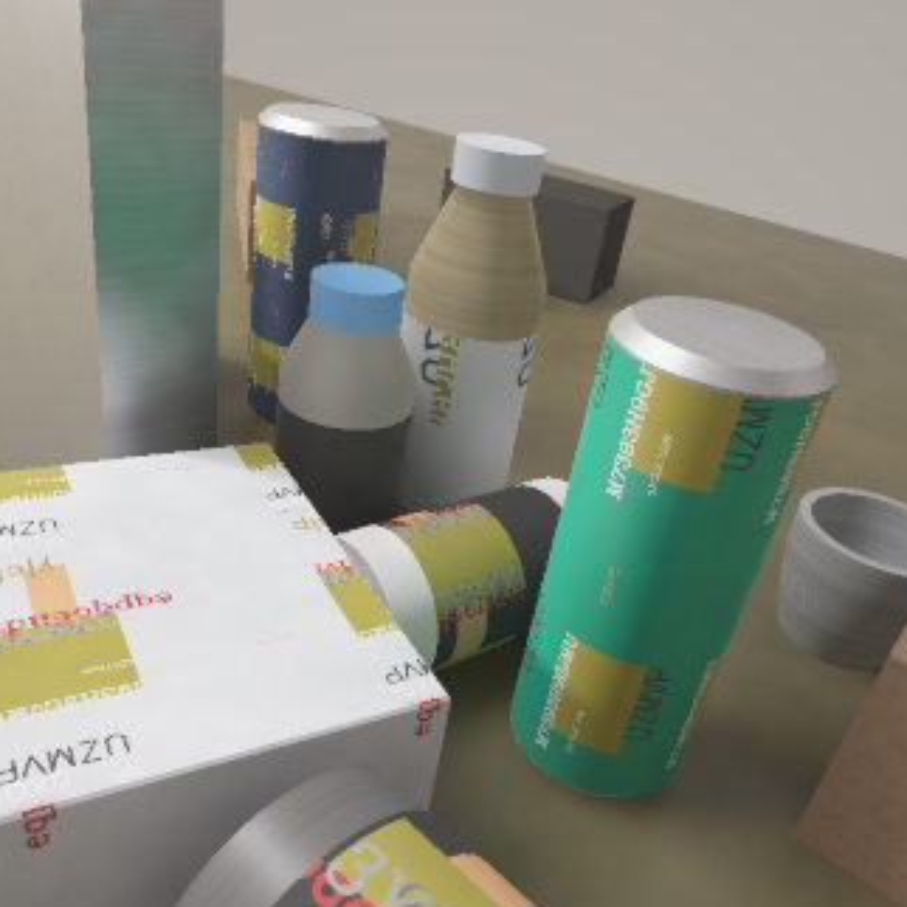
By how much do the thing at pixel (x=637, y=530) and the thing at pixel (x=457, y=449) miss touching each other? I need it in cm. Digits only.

8

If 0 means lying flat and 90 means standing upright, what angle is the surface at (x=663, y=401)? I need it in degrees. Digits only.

90

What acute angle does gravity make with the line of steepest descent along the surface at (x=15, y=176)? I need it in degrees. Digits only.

0

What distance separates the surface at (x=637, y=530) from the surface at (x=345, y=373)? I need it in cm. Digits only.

12

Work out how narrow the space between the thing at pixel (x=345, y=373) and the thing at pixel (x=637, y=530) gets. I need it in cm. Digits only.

8

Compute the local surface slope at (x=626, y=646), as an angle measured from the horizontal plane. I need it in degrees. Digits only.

90

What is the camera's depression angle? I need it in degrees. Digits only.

28

